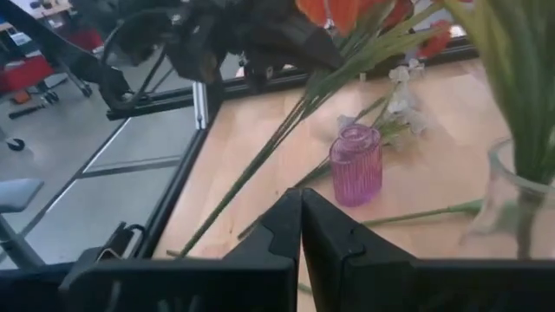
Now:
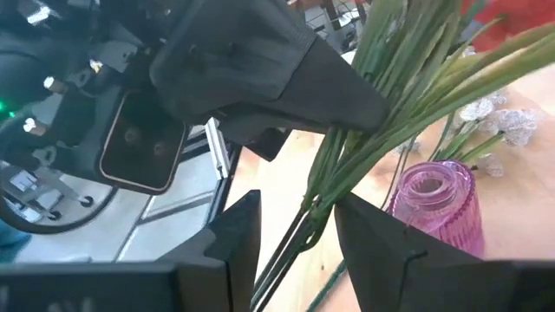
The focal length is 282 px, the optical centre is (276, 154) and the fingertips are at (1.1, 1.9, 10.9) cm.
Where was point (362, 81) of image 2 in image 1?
[335, 48]
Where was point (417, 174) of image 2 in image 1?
[350, 130]
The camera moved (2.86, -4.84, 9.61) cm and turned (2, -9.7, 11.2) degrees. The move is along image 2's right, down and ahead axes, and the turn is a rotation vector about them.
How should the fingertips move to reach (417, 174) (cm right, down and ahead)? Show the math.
In image 1: (350, 130)
Lens distortion: small
With the camera's turn undone = (350, 130) rotated by (-2, 9.7, -11.2) degrees = (398, 119)
Shift in y = 119 - 174 = -55 px
Pixels from centre = 119 - 154 = -35 px
Depth = (focal length * move down - pixels from centre * move ahead) / shift = (282 * (-4.84) - (-35) * 9.61) / (-55) = (-1364.88 - (-336.35)) / (-55) = -1028.53 / (-55) = 18.7 cm
Right of the camera = (x - centre x) * depth / focal length = (417 - 276) * 18.7 / 282 = 9.3 cm
Down from the camera = (y - centre y) * depth / focal length = (174 - 154) * 18.7 / 282 = 1.3 cm
From the fingertips = (right, down, depth) - fingertips = (9.3, 1.3, 18.7) - (1.1, 1.9, 10.9) = (8.2, -0.6, 7.8) cm
Between the fingers? no
